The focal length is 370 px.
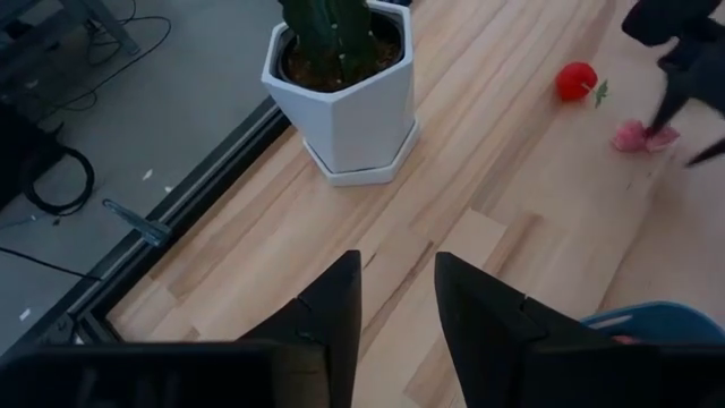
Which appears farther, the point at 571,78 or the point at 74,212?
the point at 74,212

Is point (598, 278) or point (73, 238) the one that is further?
point (73, 238)

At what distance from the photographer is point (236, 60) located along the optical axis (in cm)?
201.3

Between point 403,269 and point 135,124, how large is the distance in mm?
2044

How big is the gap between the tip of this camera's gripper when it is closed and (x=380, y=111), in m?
0.230

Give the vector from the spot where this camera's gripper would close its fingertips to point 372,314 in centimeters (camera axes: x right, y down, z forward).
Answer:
(-0.3, 7.7, 22.0)

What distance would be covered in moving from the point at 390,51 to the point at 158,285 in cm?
33.5

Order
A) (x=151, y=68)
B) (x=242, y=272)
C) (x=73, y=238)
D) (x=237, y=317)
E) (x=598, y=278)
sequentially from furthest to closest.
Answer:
1. (x=151, y=68)
2. (x=73, y=238)
3. (x=242, y=272)
4. (x=237, y=317)
5. (x=598, y=278)

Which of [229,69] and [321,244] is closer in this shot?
[321,244]

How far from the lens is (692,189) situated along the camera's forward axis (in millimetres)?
329

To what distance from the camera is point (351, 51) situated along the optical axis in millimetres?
298

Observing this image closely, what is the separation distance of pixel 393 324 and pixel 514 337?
273 millimetres

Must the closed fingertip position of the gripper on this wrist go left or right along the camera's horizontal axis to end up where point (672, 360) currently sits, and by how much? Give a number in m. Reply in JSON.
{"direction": "right", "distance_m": 0.019}

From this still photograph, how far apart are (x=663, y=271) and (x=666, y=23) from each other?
19.4 centimetres

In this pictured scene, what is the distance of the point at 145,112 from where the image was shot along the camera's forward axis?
1927mm

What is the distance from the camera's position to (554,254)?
0.325 m

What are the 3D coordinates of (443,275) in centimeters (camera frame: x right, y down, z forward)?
(2.1, 1.8, 9.7)

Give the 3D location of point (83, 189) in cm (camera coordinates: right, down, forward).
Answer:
(-130.6, -8.3, 168.6)

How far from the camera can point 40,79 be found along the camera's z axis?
2310mm

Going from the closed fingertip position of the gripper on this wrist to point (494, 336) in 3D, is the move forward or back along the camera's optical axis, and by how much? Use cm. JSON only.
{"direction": "back", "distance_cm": 4.0}

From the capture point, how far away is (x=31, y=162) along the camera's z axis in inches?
65.82

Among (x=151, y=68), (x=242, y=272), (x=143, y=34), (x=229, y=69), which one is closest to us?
(x=242, y=272)

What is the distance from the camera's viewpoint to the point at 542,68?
0.439m

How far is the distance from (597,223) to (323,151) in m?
0.265

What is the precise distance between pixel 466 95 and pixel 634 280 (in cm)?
26.1

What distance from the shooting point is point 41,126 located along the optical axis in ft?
6.715

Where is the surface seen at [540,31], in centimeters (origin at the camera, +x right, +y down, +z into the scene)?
(22.9, -22.9, 47.2)
